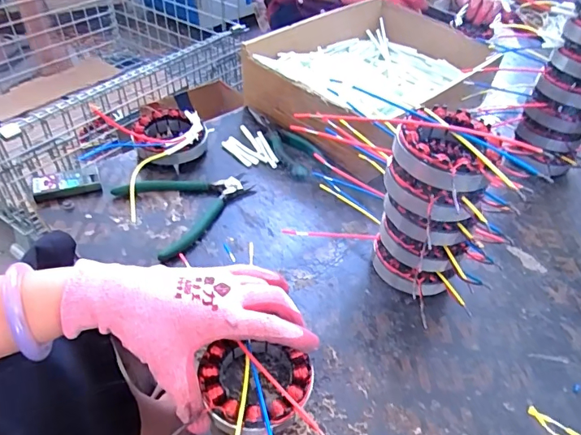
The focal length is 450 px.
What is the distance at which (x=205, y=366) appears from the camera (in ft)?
1.14

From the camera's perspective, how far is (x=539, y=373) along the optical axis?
387 millimetres

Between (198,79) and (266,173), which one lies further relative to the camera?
(198,79)

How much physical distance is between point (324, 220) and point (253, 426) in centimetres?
25.6

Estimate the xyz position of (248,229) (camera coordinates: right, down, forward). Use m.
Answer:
(-0.045, 0.013, 0.496)

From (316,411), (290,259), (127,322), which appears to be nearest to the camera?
(127,322)

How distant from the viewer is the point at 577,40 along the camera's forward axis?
50.2cm

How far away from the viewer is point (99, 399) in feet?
1.53

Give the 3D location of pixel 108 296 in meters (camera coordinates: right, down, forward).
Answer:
(-0.122, 0.054, 0.312)

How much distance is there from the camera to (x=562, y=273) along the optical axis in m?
0.48

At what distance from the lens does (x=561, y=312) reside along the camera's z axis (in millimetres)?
438

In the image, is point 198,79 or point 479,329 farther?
point 198,79

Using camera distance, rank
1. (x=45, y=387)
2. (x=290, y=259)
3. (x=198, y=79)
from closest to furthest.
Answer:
(x=45, y=387) < (x=290, y=259) < (x=198, y=79)

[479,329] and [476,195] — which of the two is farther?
[479,329]

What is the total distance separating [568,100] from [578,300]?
0.24 m

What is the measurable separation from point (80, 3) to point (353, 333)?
5.207ft

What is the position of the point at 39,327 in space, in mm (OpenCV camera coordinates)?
(-168, 75, 314)

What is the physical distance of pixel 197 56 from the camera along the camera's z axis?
4.171 ft

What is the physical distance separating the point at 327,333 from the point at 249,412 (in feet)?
0.37

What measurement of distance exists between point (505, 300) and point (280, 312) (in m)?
0.24

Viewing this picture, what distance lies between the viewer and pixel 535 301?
0.45 metres

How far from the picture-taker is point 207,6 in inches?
54.22

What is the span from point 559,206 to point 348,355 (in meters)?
0.37
